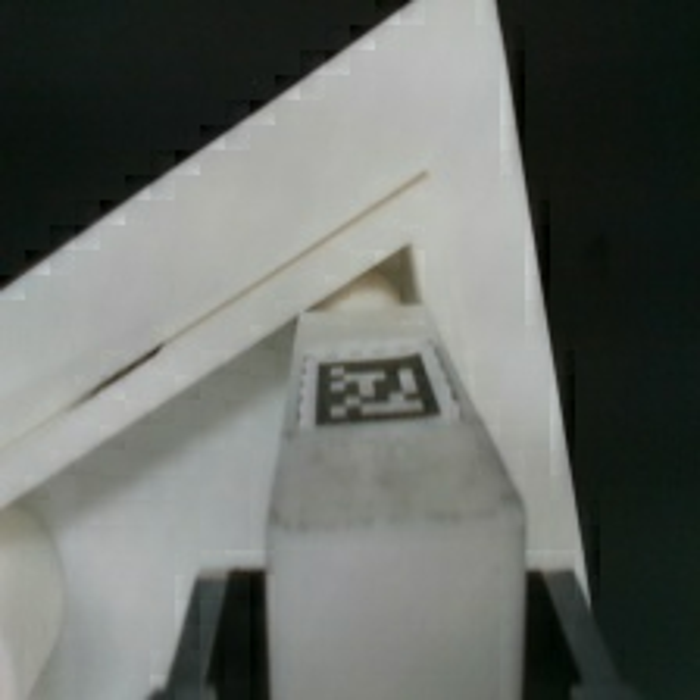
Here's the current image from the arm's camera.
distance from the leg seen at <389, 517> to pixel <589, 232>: 0.11m.
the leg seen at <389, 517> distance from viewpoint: 0.06m.
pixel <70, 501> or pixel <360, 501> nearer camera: Pixel <360, 501>.
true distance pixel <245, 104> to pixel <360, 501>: 0.09m.
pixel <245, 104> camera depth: 0.14m.
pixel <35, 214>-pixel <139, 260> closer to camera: Pixel <139, 260>.
